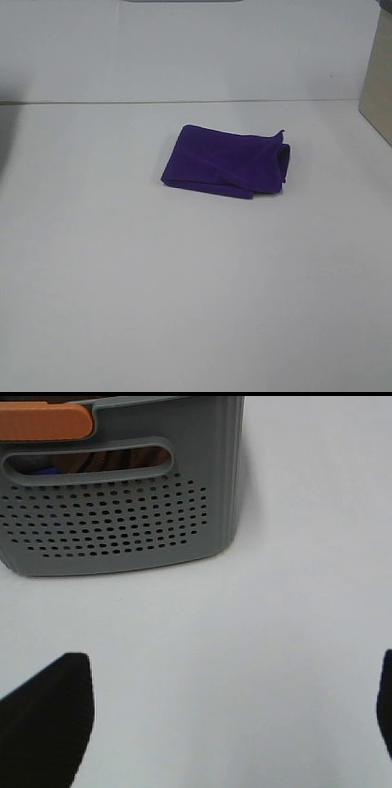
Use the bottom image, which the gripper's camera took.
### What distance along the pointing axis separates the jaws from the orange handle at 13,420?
The axial distance from the jaws to the orange handle at 13,420 is 21.2 centimeters.

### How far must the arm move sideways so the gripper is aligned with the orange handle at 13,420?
Laterally, the orange handle at 13,420 lies away from the gripper tips by 13.9 centimeters left.

